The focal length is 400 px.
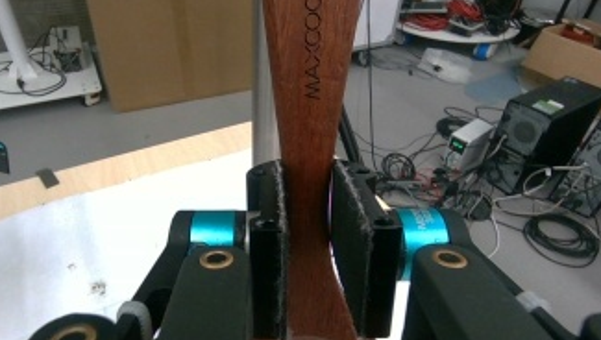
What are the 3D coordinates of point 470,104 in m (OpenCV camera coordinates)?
(0.904, -0.350, 2.240)

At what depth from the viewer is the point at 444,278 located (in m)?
0.062

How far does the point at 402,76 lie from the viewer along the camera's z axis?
8.028 ft

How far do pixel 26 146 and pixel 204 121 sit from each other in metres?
0.815

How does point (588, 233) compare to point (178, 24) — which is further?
point (178, 24)

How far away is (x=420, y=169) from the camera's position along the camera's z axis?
5.809 ft

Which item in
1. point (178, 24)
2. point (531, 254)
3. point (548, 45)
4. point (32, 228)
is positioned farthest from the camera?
point (548, 45)

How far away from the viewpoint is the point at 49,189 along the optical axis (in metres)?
0.589

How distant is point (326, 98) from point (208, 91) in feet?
7.179

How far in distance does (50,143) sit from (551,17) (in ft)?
10.101

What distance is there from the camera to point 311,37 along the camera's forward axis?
8.4 cm

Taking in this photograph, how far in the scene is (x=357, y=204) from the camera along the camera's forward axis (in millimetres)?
82

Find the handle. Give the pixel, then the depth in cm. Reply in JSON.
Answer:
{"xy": [309, 145], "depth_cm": 9.2}

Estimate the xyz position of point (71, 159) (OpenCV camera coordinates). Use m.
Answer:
(-0.997, -0.045, 1.667)

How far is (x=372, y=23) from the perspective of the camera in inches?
101.14

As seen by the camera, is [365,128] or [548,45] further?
[548,45]

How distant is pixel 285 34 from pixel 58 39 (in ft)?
8.226

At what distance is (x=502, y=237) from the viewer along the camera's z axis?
146.3 centimetres
